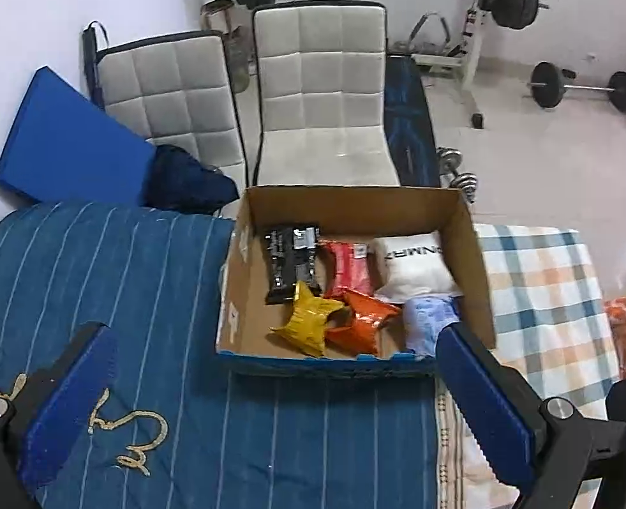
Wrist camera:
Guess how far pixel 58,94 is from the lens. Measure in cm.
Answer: 66.7 centimeters
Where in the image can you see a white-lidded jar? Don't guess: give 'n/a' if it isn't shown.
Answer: n/a
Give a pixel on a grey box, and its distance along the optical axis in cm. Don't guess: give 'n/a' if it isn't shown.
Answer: n/a
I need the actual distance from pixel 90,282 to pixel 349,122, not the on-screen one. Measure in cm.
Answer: 90.6 centimeters
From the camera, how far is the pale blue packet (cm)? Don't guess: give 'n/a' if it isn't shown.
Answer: 48.5 centimeters
